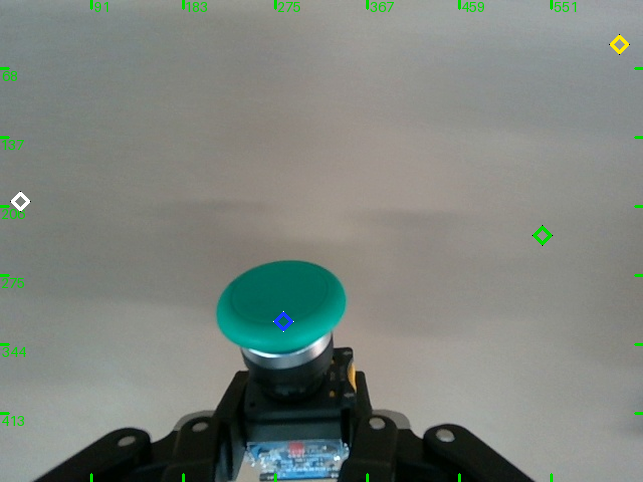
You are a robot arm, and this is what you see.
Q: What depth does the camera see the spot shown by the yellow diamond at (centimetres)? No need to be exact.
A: 15cm, roughly.
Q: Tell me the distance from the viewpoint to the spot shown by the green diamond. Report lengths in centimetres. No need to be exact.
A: Maybe 20cm.
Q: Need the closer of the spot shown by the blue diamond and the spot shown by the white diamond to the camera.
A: The spot shown by the blue diamond is in front.
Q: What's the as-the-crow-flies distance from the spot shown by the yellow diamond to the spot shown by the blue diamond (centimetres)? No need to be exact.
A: It's about 17cm.
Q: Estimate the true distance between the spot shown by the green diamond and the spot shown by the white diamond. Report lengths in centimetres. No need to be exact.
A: Just about 26cm.
